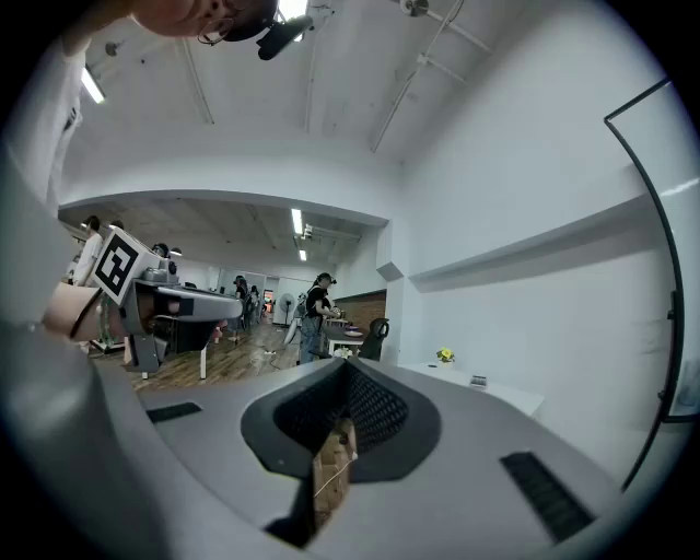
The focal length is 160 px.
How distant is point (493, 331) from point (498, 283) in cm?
29.6

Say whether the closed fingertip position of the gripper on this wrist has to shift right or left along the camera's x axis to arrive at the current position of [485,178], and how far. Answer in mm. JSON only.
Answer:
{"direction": "right", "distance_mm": 835}

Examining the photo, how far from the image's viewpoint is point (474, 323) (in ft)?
3.157

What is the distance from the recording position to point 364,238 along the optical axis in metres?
3.623

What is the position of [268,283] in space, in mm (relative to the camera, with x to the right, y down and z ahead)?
(-2682, 209, 4990)

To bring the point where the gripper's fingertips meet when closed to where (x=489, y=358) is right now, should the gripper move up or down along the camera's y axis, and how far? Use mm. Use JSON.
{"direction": "down", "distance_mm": 444}

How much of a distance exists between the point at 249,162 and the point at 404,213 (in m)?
1.835

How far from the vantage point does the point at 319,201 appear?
5.236 feet

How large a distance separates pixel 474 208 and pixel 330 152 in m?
1.754

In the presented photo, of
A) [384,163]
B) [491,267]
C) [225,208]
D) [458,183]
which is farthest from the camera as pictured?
[225,208]

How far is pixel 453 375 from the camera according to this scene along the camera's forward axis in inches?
32.29

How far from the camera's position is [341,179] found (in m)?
1.722

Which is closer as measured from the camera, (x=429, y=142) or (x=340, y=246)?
(x=429, y=142)

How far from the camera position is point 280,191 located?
1.496 meters

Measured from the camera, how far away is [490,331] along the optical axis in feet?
2.714

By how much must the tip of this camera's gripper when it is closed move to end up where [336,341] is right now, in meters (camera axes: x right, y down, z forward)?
(-0.176, 0.682, 1.711)

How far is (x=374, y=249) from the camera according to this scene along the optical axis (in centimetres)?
289.4

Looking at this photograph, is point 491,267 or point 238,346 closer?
point 491,267

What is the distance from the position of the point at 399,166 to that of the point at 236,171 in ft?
6.678

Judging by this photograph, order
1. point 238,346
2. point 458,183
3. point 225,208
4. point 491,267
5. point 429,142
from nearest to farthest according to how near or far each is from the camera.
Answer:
1. point 491,267
2. point 458,183
3. point 429,142
4. point 238,346
5. point 225,208

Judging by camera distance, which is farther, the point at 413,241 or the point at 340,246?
the point at 340,246

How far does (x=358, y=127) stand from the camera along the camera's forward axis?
171.3cm

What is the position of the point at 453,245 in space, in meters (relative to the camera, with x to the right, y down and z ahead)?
(0.707, -0.223, 1.051)

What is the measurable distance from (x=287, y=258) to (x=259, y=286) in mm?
1234

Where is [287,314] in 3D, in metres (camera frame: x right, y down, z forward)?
(-1.998, 1.139, 4.837)

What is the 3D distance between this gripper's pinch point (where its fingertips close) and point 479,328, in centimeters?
119.7

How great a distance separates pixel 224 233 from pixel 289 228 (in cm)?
234.0
